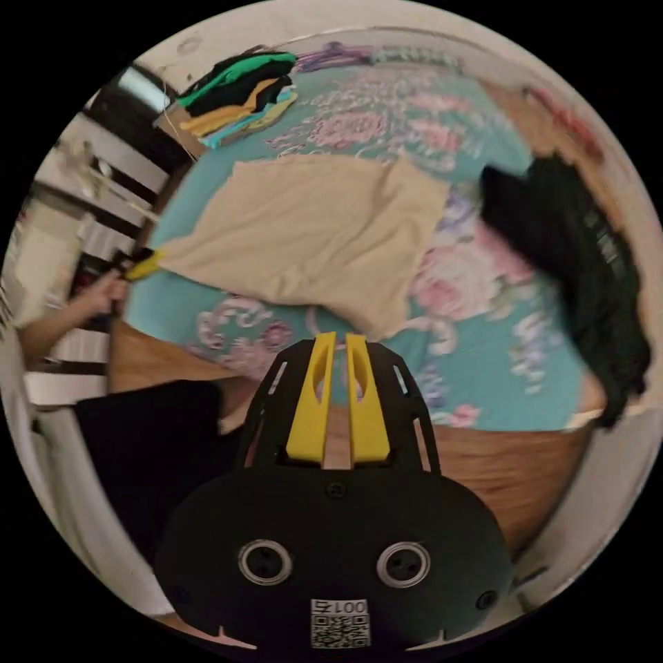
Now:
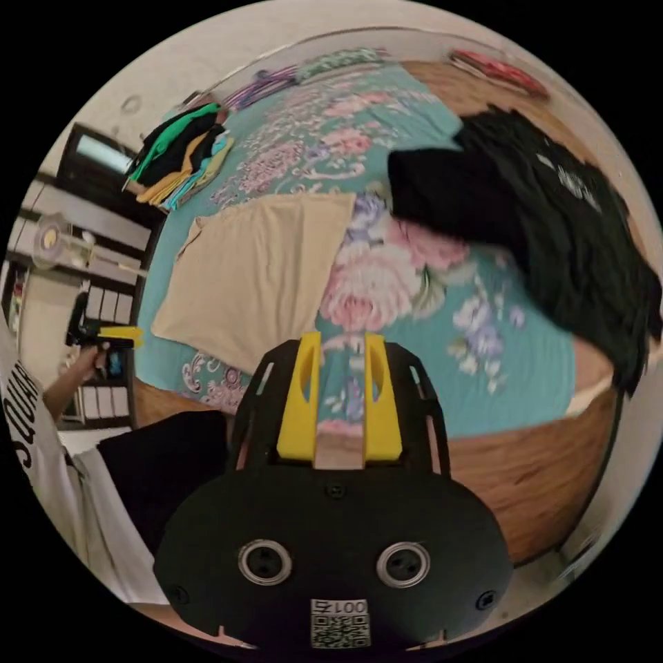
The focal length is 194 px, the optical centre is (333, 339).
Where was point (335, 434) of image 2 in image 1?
hidden
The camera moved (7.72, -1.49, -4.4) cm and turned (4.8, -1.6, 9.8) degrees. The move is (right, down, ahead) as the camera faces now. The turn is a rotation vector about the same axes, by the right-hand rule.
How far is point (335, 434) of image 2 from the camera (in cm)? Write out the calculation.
Same point in image 1: hidden, so can't triangulate
Estimated depth ≈ 24.7 cm
